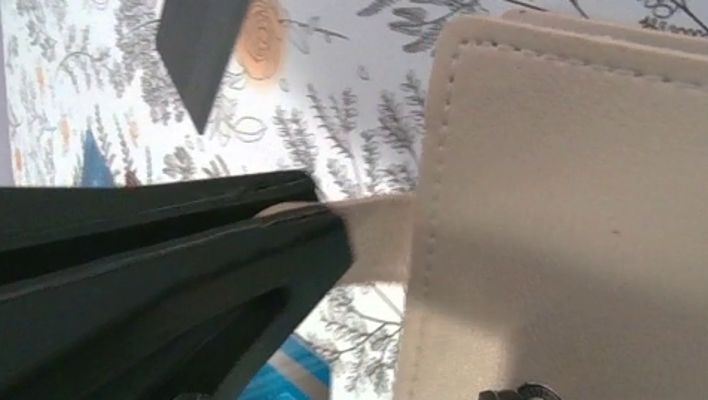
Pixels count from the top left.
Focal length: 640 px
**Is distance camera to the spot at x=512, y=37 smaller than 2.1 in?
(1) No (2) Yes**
1

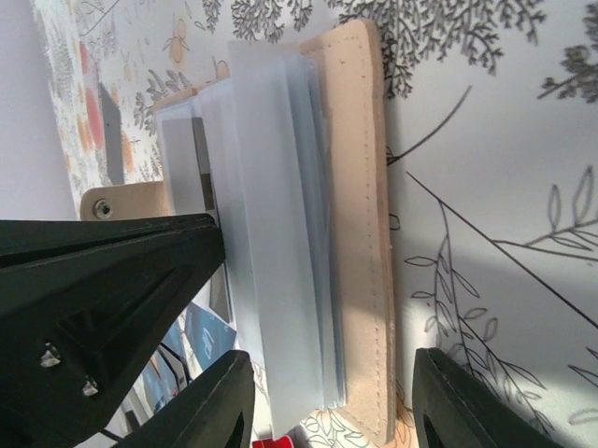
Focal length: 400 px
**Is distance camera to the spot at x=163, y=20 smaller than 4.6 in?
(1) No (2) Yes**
1

